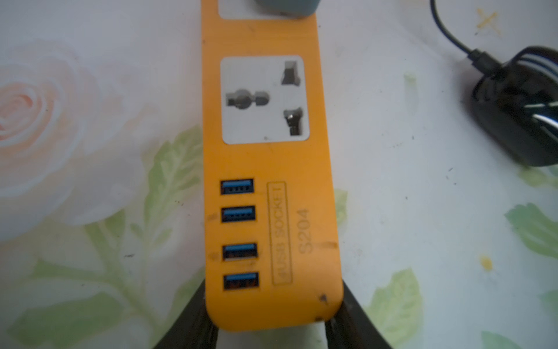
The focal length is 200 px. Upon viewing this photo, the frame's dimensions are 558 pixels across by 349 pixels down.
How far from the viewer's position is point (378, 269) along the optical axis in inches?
4.20

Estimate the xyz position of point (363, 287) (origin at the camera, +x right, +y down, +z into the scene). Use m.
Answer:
(0.048, 0.059, 0.104)

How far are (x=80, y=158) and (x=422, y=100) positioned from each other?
0.210 m

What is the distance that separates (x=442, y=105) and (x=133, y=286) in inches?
8.26

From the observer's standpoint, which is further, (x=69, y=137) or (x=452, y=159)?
(x=452, y=159)

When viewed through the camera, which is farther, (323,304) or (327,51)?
(327,51)

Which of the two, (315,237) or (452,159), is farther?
(452,159)

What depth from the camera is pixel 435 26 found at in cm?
14.8

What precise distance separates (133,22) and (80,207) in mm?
109

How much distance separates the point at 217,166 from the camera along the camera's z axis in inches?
2.84

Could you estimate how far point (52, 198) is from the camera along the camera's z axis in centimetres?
9.9

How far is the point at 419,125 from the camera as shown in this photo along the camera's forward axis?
5.06 inches

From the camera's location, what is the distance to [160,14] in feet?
0.417

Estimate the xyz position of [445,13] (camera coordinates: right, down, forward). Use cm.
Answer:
(13.5, -11.4, 15.3)

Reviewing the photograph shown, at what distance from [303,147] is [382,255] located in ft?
0.260

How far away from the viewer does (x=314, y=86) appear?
8.0 cm

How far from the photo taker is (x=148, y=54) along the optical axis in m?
0.120

